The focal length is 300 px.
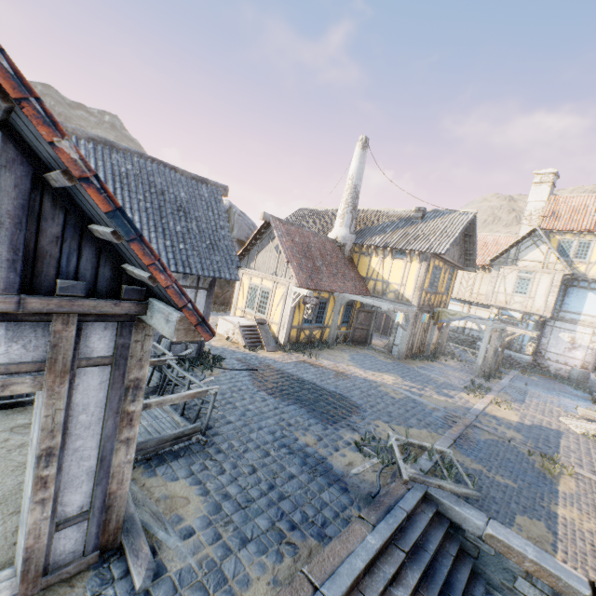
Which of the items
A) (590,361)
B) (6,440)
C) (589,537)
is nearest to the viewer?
(6,440)

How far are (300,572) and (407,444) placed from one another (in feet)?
14.6

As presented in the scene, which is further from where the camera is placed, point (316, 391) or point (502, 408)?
point (502, 408)

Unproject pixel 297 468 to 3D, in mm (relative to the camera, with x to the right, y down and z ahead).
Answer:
(-9, 3273, 5707)

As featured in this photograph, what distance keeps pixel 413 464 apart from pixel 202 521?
4.57 m

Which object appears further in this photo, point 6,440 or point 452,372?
point 452,372

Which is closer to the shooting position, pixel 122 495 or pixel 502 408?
pixel 122 495

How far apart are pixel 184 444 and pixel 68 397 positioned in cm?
322

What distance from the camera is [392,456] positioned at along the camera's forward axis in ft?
22.3

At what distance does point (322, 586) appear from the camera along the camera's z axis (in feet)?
12.0

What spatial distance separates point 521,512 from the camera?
5863 millimetres

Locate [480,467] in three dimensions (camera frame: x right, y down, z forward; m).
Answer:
(4.40, 4.09, 7.16)

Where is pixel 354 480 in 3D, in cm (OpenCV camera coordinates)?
(108, 350, 573)

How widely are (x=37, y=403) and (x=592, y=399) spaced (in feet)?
76.0

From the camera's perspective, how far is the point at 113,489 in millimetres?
3406

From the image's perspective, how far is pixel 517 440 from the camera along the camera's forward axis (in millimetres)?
9109

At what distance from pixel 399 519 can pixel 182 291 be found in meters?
5.20

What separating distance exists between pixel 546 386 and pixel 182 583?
2116cm

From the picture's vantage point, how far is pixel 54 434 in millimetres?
2809

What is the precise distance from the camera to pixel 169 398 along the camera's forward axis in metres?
5.18

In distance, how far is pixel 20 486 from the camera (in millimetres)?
4137

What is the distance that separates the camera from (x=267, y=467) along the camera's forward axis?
18.3 ft

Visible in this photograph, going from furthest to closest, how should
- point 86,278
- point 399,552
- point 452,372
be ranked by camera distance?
point 452,372 → point 399,552 → point 86,278
